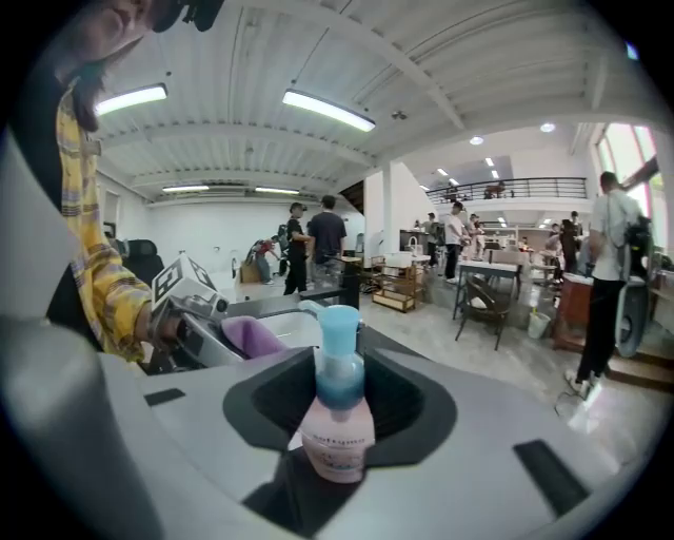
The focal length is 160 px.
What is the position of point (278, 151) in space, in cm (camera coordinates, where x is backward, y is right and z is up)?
(-260.5, -124.5, 238.7)

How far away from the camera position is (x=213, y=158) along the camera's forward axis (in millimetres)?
2326

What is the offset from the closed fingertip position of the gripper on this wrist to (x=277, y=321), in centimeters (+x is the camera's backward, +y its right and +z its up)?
(-40.6, -21.2, -11.8)

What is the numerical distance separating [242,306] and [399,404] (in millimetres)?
655

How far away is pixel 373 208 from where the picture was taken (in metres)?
3.754

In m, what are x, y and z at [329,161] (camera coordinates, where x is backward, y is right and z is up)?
(-3.072, -0.264, 2.392)

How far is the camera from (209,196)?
361.0 cm

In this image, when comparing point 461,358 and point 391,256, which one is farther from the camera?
point 391,256

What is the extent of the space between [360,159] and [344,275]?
3.382m

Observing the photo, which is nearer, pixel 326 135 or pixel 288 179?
pixel 326 135

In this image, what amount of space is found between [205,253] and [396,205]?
5.407 meters

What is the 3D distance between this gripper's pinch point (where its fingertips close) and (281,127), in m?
3.106

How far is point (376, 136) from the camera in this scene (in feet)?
7.376

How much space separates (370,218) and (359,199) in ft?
5.145

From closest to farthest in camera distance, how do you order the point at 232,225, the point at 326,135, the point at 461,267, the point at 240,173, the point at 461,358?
the point at 461,358 < the point at 461,267 < the point at 326,135 < the point at 240,173 < the point at 232,225

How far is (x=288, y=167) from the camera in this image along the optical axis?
3.315 m

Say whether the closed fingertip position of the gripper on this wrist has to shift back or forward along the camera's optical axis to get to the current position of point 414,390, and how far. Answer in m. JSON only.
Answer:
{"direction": "back", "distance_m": 0.034}

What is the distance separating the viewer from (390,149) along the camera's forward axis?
2573 mm

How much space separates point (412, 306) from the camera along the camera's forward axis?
2.275 m

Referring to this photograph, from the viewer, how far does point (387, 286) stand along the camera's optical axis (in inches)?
115.72

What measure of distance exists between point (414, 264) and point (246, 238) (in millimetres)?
4744

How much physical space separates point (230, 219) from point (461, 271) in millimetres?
5722

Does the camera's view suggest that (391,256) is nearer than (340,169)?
Yes

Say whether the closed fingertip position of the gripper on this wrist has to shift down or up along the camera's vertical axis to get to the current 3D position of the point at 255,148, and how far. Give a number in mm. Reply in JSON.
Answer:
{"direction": "up", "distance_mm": 2387}

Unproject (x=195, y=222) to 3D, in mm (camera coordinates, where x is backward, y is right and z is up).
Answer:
(-3667, -4370, 1481)

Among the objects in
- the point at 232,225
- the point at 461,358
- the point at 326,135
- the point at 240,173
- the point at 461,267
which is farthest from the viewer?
the point at 232,225

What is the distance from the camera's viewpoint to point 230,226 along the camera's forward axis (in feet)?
13.813
